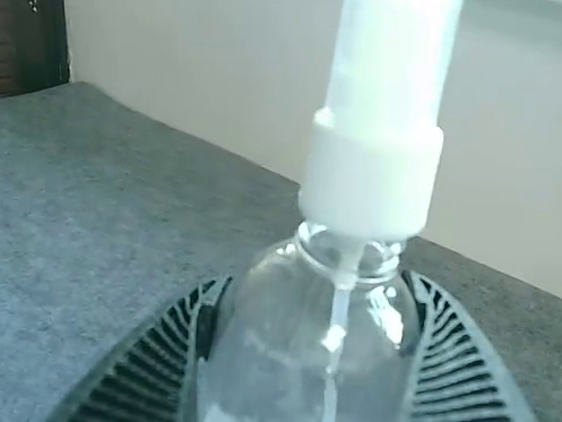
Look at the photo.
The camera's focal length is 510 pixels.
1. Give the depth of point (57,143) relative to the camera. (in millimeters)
512 millimeters
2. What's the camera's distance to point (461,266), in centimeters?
42.4 centimeters
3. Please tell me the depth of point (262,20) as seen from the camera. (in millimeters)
522 millimeters
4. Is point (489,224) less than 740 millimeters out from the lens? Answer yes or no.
yes
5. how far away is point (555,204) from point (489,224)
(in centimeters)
6.0 centimeters
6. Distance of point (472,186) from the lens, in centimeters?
46.1 centimeters
